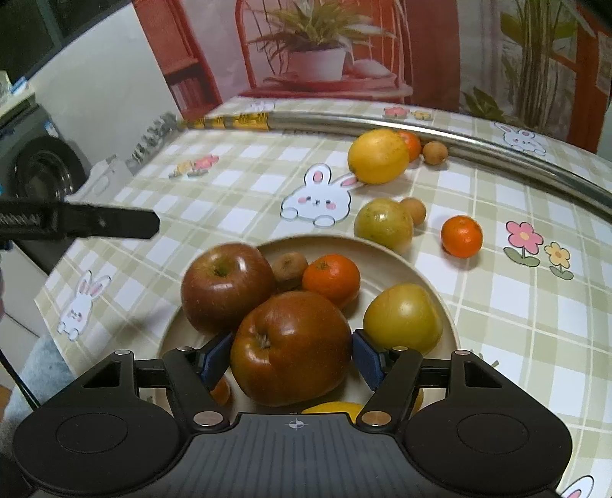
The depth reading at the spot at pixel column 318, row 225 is 10.4 inches.
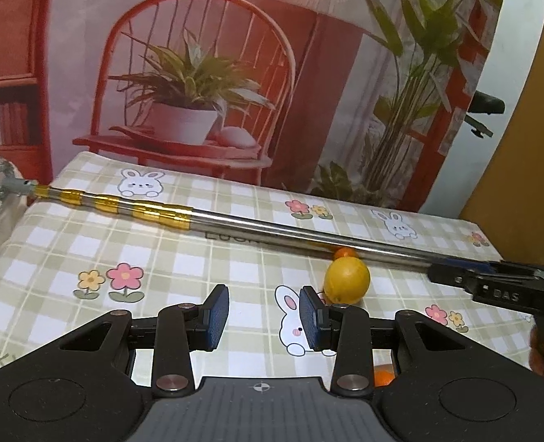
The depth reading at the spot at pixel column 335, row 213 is 21.0 inches.
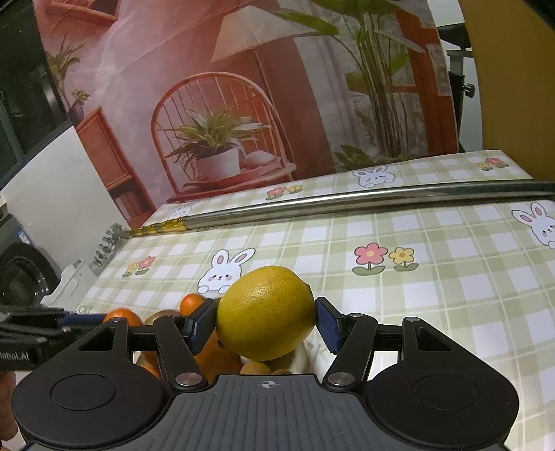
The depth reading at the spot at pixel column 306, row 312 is 5.0 inches.
